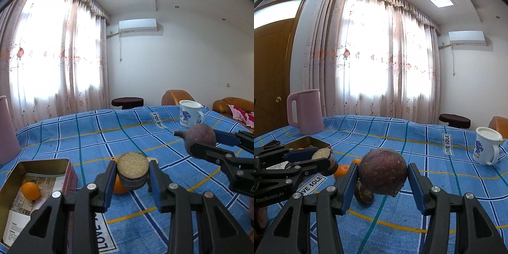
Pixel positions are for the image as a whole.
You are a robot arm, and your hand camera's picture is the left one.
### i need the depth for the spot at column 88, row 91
183.6 centimeters

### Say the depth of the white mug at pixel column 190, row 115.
41.8 centimeters

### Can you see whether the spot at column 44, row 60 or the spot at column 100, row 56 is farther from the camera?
The spot at column 100, row 56

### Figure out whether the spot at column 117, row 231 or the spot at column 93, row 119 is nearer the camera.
The spot at column 117, row 231

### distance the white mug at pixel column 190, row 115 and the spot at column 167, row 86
215.7 centimeters

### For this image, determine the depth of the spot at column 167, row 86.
231.6 centimeters

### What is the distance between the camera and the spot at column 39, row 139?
35.8 centimeters

